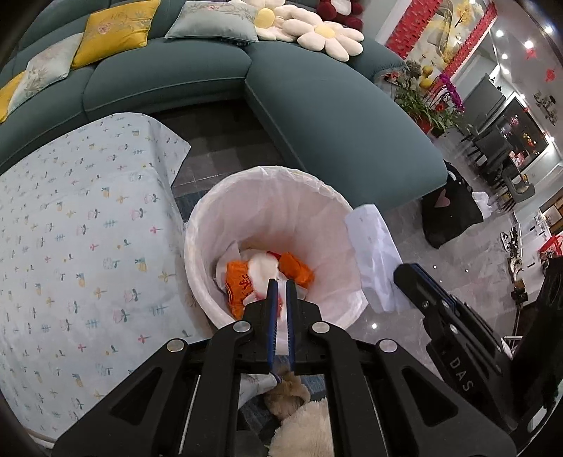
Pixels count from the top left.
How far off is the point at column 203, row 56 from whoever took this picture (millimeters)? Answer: about 607 mm
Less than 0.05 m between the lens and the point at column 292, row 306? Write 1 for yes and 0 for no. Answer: 0
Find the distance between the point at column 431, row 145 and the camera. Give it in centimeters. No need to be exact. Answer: about 78 cm
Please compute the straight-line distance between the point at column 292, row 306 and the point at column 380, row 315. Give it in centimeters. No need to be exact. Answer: about 85 cm
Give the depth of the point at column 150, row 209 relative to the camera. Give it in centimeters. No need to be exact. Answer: about 25 cm
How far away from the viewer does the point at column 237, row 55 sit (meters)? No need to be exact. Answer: about 0.68 m
